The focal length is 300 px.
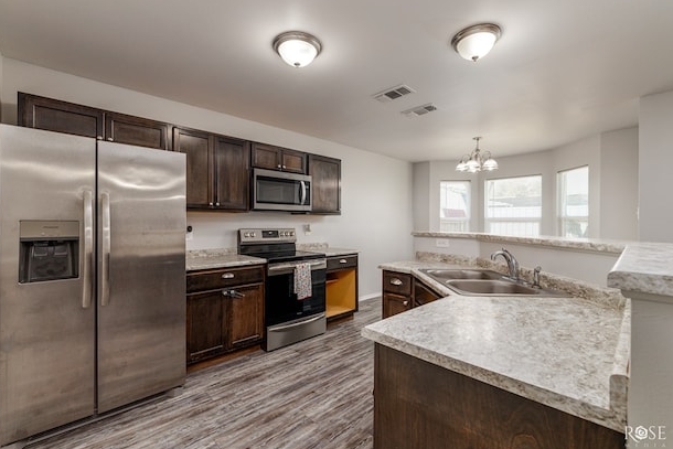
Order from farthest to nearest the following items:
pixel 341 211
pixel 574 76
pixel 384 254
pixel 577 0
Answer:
1. pixel 384 254
2. pixel 341 211
3. pixel 574 76
4. pixel 577 0

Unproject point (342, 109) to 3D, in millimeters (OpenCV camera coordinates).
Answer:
(62, -1258, 3294)

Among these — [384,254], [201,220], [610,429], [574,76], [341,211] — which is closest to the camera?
[610,429]

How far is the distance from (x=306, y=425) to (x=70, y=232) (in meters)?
1.92

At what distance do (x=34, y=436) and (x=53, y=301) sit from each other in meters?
0.83

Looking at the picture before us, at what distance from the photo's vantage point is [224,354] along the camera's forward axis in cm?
272

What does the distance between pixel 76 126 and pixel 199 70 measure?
3.29 feet

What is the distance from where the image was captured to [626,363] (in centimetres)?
71

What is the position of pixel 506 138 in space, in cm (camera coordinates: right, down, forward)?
(250, -127, 447)

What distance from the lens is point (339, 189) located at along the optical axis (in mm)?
4265

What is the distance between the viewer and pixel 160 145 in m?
2.62

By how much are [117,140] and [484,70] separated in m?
3.03

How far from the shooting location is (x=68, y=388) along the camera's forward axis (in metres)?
1.82

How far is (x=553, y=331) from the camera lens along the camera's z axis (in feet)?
3.79

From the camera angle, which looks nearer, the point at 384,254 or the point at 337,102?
the point at 337,102

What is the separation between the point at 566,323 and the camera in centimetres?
124

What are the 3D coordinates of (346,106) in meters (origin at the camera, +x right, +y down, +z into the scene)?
(0.11, -1.26, 3.20)

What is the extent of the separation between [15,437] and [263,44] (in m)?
2.79

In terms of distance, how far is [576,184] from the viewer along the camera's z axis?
480cm

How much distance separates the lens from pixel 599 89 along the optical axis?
284 centimetres

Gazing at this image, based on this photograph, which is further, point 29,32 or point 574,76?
point 574,76

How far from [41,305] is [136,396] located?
868mm

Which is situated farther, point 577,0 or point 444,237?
point 444,237
